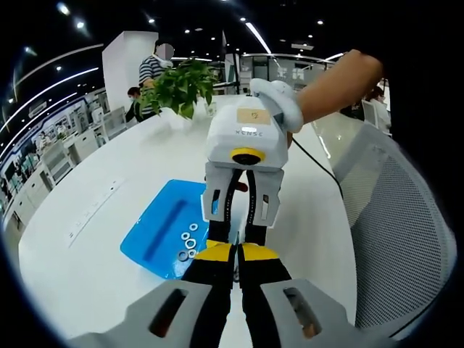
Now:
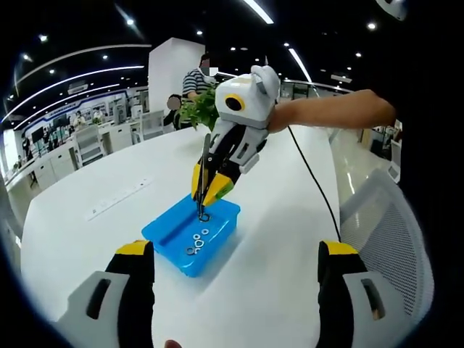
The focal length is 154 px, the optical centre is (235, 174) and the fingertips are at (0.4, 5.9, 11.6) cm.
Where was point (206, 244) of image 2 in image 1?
[199, 243]
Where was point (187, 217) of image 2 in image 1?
[170, 213]
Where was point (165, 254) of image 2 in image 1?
[153, 269]
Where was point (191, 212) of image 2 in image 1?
[172, 206]
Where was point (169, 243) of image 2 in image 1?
[156, 253]
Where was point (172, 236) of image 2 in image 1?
[157, 242]
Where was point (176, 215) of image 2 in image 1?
[157, 213]
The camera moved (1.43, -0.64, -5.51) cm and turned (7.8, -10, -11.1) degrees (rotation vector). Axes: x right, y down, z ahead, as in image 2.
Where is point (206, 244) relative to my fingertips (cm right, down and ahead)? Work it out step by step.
Same point in image 1: (199, 243)
Lens distortion: too large to triangulate
Depth ≈ 21.9 cm
Right of the camera ≈ -4.5 cm
Down from the camera ≈ 10.9 cm
Offset = (right, down, depth) − fingertips = (-4.5, 10.9, 21.9) − (0.4, 5.9, 11.6) = (-4.9, 5.0, 10.3) cm
Between the fingers? no
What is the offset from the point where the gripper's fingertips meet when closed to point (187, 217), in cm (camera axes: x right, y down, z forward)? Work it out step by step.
Same point in image 1: (170, 213)
Lens distortion: small
With the camera's turn undone = (170, 213) rotated by (-7.8, 10, 11.1) degrees = (190, 222)
Disparity in y = 222 − 217 = 5 px, too small to triangulate
Depth ≈ 32.9 cm
Right of the camera ≈ -10.9 cm
Down from the camera ≈ 9.8 cm
Offset = (right, down, depth) − fingertips = (-10.9, 9.8, 32.9) − (0.4, 5.9, 11.6) = (-11.3, 3.9, 21.3) cm
Between the fingers? no
